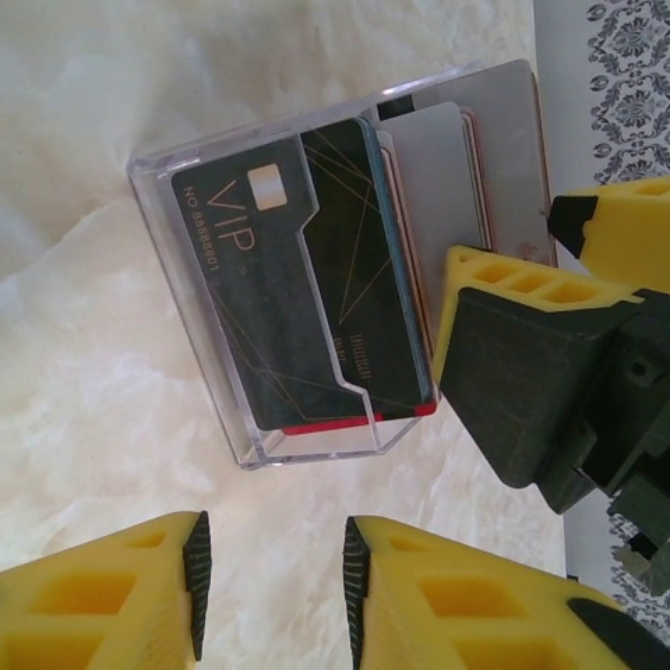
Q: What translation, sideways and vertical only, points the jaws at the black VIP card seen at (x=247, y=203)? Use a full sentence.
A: In the wrist camera view, aligning the jaws with the black VIP card seen at (x=247, y=203) takes a move of 0.9 cm left and 4.0 cm up.
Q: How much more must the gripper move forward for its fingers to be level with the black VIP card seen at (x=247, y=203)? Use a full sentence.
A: To be level with the black VIP card seen at (x=247, y=203), the gripper must still advance 8.0 cm.
